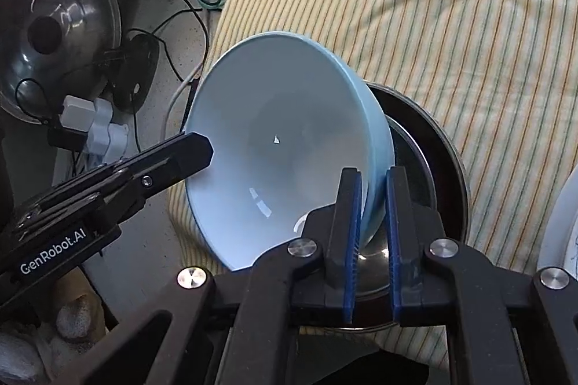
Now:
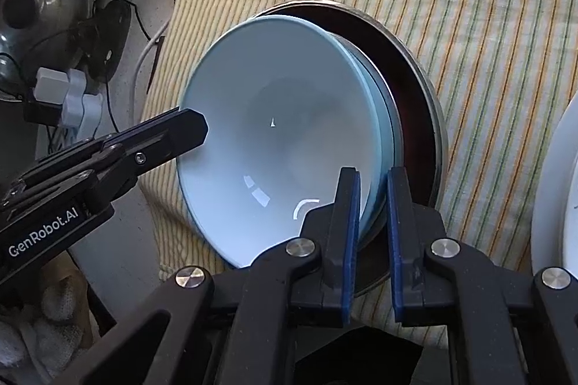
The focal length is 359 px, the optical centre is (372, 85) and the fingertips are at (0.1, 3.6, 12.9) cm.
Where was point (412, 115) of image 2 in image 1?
[444, 175]
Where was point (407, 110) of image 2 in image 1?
[440, 172]
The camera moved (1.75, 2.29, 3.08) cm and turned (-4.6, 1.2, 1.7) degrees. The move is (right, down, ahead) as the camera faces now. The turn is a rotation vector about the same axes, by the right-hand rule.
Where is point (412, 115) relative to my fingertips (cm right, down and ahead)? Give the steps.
Match in image 1: (444, 175)
Lens distortion: too large to triangulate
Depth by eye ~ 14.3 cm
Right of the camera = (x - centre x) * depth / focal length = (412 - 372) * 14.3 / 359 = 1.6 cm
Down from the camera = (y - centre y) * depth / focal length = (115 - 85) * 14.3 / 359 = 1.2 cm
Offset = (right, down, depth) - fingertips = (1.6, 1.2, 14.3) - (0.1, 3.6, 12.9) = (1.5, -2.4, 1.4) cm
Is that point where the fingertips would close? no
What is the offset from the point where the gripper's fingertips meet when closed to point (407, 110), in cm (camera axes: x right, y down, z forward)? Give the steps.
Match in image 1: (440, 172)
Lens distortion: too large to triangulate
Depth by eye ~ 14.4 cm
Right of the camera = (x - centre x) * depth / focal length = (407 - 372) * 14.4 / 359 = 1.4 cm
Down from the camera = (y - centre y) * depth / focal length = (110 - 85) * 14.4 / 359 = 1.0 cm
Offset = (right, down, depth) - fingertips = (1.4, 1.0, 14.4) - (0.1, 3.6, 12.9) = (1.3, -2.6, 1.5) cm
Is that point where the fingertips would close? no
